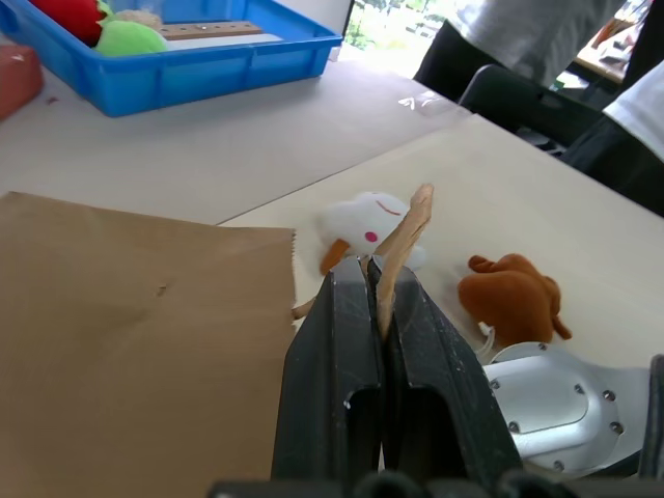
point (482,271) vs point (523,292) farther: point (482,271)
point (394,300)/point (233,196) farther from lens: point (233,196)
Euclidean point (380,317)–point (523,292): 25.6cm
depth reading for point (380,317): 7.0cm
